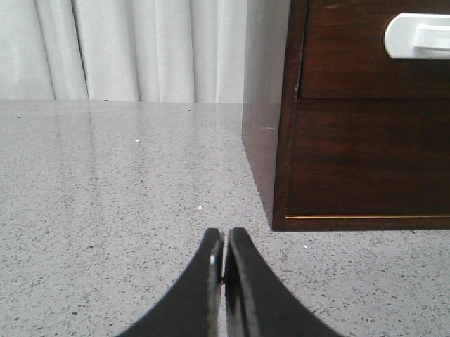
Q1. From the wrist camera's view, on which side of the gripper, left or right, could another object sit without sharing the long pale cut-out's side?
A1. Left

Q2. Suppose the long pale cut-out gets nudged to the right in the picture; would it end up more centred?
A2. No

